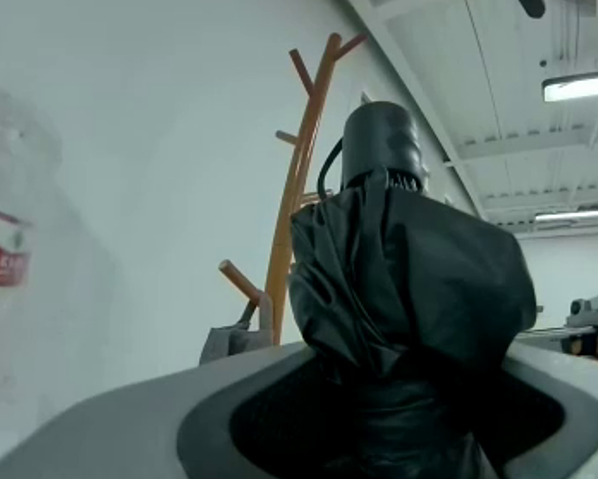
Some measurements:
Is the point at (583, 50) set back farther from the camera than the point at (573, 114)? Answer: No
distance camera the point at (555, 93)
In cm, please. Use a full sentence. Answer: The camera sees the point at (555, 93) at a depth of 97.6 cm.
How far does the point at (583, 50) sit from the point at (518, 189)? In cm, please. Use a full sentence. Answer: The distance of the point at (518, 189) from the point at (583, 50) is about 261.7 cm.
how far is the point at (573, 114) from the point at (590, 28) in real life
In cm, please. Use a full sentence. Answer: The distance separating the point at (590, 28) and the point at (573, 114) is roughly 99.0 cm.
